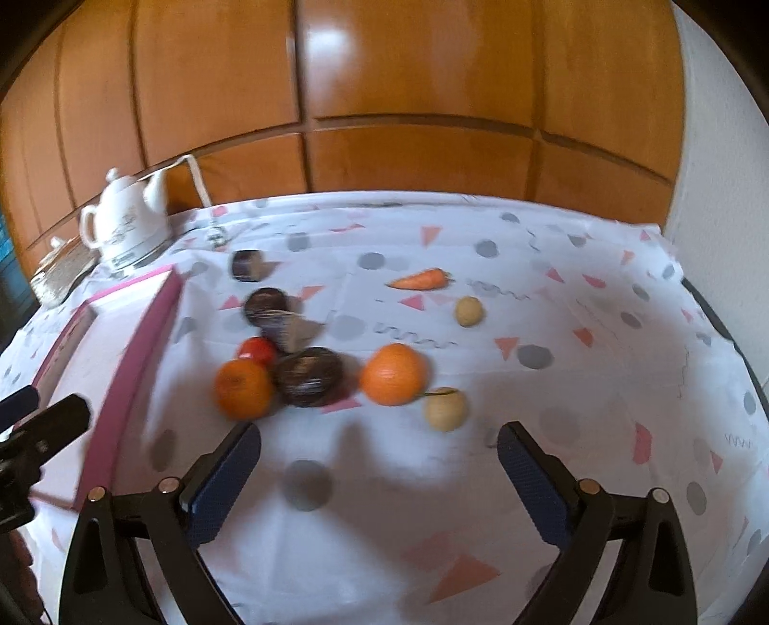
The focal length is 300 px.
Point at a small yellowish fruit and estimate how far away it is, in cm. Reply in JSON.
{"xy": [470, 311], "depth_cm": 23.9}
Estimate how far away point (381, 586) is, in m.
0.103
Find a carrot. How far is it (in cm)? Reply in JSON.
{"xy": [421, 279], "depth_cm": 28.5}
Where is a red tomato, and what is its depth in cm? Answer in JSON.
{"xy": [258, 350], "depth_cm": 19.8}
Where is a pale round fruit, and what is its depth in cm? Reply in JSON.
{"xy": [446, 407], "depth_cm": 16.7}
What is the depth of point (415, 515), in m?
0.132
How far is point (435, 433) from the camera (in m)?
0.171
